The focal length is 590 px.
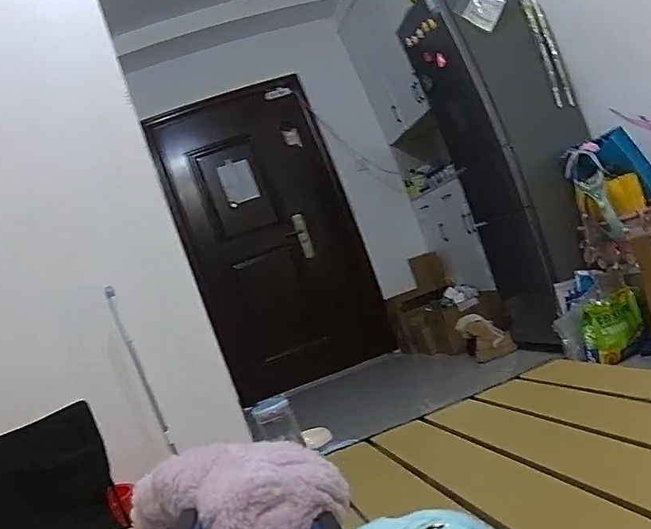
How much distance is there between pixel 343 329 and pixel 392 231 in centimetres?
79.9

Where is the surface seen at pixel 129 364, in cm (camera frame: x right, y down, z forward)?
(-57.0, 28.2, 163.4)

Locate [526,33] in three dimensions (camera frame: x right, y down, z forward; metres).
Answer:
(0.985, -1.161, 2.623)

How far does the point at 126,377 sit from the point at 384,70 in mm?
2974

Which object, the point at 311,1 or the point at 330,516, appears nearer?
the point at 330,516

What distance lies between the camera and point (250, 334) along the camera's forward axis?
13.070ft

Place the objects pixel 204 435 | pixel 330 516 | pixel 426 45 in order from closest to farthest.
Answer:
pixel 330 516
pixel 204 435
pixel 426 45

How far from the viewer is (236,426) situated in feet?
5.506

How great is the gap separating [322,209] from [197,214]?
34.20 inches

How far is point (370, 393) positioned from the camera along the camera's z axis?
10.344ft

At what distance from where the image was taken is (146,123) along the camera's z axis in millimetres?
4013

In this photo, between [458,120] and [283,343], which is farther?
[283,343]

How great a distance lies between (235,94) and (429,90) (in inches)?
68.04

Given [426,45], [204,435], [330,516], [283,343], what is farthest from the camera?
[283,343]

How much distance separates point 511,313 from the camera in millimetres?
2962

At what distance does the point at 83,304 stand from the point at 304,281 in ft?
8.337

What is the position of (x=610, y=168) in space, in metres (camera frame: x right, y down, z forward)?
(1.186, -0.447, 2.251)

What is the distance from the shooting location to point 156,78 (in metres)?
4.073

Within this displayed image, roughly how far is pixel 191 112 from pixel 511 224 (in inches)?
96.94

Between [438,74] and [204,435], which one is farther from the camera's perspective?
[438,74]

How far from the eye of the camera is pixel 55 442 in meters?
1.138

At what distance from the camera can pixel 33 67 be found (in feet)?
5.472

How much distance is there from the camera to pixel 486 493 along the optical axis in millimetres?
341
